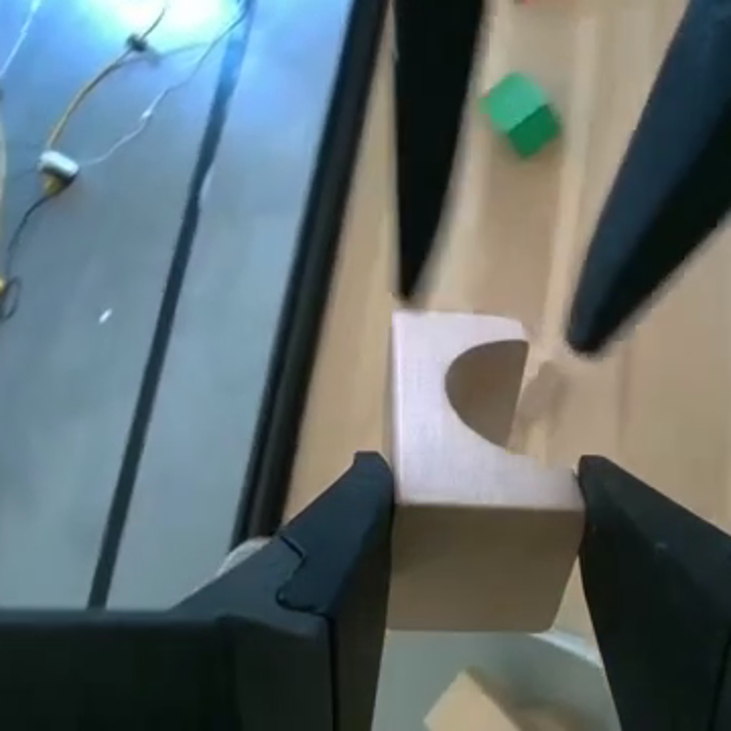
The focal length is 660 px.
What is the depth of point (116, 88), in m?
2.44
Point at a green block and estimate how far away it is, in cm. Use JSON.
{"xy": [516, 114], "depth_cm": 37.5}
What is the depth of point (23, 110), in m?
2.75
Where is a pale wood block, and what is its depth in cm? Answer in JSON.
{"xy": [466, 476], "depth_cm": 10.6}
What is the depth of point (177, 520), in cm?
160.4
